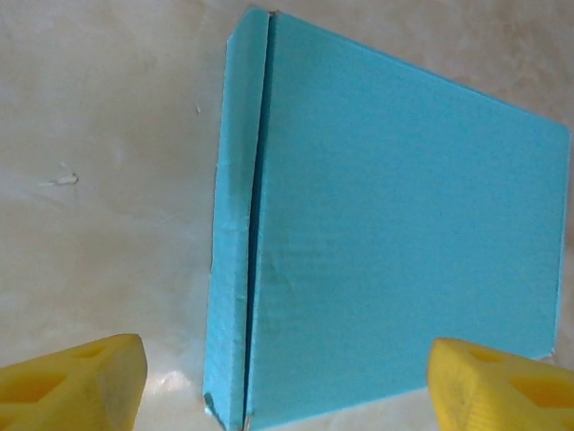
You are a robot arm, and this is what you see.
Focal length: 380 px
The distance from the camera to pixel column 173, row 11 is 5 inches.
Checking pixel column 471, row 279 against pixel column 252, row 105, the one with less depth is pixel column 252, row 105.
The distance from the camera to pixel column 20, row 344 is 4 inches.
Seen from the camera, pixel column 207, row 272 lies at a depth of 5 inches.
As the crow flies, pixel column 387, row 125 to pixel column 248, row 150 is 2 inches.
